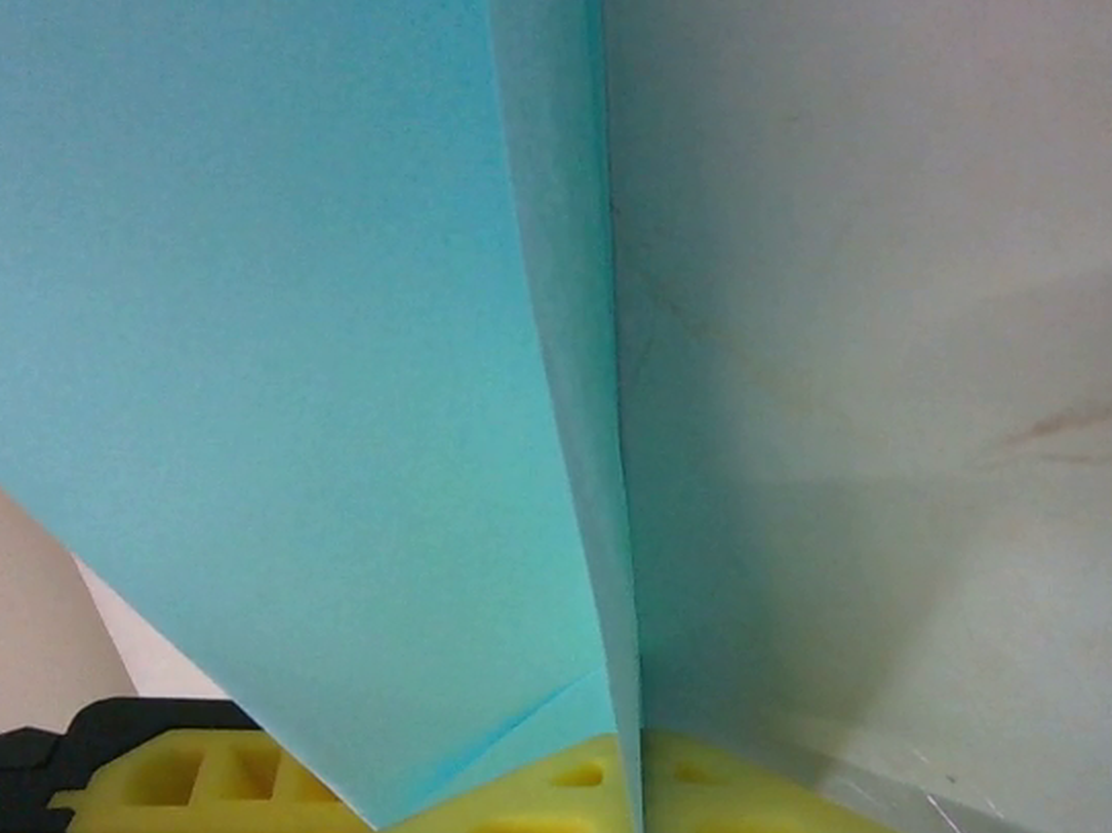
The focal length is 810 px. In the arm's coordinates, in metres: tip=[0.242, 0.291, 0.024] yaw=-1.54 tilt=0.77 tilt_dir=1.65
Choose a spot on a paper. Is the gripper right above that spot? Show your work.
Paper: pixel (267, 394)
Going straight down, the gripper lands at: (708, 719)
Gap right in the image ≈ -0.042 m
Gap up in the image ≈ 0.040 m
Image right, in the arm's axes = (cos(yaw), sin(yaw)) = (cos(-1.54), sin(-1.54)) = (0.031, -1.000)
Image up, in the arm's axes = (-sin(yaw), cos(yaw)) = (1.000, 0.031)
Move = gap right · image right + gap up · image up = -0.042 · (0.031, -1.000) + 0.040 · (1.000, 0.031) = (0.039, 0.043) m
New position = tip + move = (0.242, 0.291) + (0.039, 0.043) = (0.281, 0.334) m
Distance to move = √(0.039² + 0.043²) = 0.058 m
Lined up (within 0.02 m)? 0.058 ≥ 0.02, so no
